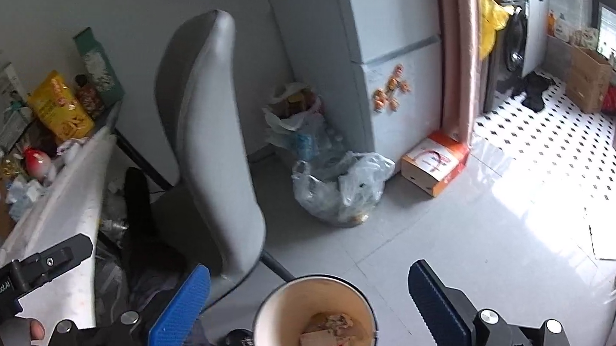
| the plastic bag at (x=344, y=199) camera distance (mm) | 891 |
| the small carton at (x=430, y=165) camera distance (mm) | 996 |
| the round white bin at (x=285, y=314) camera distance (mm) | 545 |
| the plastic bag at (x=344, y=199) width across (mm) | 335 |
